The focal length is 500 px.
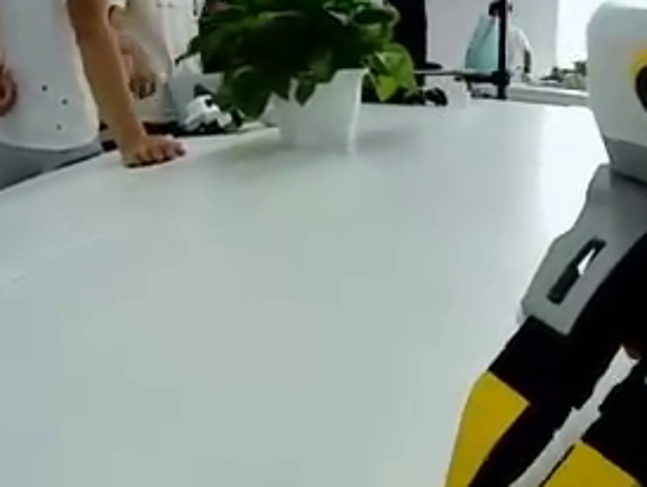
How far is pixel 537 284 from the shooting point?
149 millimetres

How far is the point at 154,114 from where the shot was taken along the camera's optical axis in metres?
1.259

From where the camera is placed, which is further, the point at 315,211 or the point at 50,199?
the point at 50,199

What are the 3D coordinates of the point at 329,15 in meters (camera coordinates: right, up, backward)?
(-0.007, 0.334, -0.682)

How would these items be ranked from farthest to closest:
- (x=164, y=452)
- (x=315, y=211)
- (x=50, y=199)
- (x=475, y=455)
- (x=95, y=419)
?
(x=50, y=199) → (x=315, y=211) → (x=95, y=419) → (x=164, y=452) → (x=475, y=455)

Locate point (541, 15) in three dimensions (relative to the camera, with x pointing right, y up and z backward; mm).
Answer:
(2148, 2532, -4577)

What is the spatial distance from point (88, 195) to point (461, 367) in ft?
2.029

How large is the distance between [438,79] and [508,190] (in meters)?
1.536

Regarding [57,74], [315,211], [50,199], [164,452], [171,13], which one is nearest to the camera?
[164,452]

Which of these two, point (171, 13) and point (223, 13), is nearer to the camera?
point (223, 13)

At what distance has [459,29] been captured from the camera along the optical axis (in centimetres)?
477.5

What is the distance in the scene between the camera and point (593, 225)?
14.5 centimetres

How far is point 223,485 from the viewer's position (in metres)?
0.165

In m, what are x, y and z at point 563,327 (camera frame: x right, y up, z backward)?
(0.070, -0.024, -0.133)

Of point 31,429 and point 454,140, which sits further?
point 454,140

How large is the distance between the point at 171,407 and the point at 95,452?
4.2 centimetres

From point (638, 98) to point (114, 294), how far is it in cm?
33.2

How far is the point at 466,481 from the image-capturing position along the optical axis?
5.01 inches

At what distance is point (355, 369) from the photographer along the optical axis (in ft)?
0.749

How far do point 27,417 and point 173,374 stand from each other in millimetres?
84

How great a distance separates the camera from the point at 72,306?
0.323 m

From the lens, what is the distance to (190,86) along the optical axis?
1.239 m

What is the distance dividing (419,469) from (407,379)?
5.6 centimetres
